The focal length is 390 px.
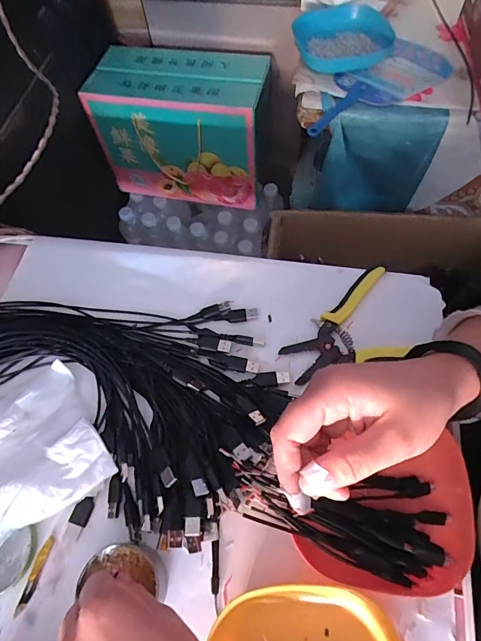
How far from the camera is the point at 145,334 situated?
411 millimetres

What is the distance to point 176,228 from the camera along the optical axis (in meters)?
0.88

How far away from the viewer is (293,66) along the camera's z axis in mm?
731

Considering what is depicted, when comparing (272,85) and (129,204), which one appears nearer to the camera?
(272,85)

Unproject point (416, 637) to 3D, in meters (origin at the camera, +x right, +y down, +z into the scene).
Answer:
(0.130, 0.235, 0.288)

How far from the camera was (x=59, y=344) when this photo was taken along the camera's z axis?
39.1 cm

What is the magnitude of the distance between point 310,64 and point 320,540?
1.969ft

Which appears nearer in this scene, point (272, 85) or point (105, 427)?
point (105, 427)

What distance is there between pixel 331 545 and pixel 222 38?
812 millimetres

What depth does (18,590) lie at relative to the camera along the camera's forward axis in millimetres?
322

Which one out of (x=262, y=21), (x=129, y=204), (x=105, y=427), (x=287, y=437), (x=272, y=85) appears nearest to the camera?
(x=287, y=437)

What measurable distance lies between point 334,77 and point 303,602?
0.62 m

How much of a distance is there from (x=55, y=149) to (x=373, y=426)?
0.76 metres

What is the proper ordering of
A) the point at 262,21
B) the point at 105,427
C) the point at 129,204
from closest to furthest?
the point at 105,427 < the point at 262,21 < the point at 129,204

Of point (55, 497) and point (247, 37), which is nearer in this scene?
point (55, 497)

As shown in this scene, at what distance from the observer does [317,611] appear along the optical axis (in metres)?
0.30

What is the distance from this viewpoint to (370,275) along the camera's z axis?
1.377 feet

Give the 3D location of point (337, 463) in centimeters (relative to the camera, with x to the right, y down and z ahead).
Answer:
(5.4, 8.0, 21.8)

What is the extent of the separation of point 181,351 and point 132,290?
11.2 cm

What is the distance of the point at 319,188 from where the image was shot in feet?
2.29

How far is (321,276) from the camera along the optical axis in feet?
1.46

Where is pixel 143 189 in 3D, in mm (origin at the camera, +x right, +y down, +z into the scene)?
(-220, -297, 879)

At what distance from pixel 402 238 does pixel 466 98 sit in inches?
9.49
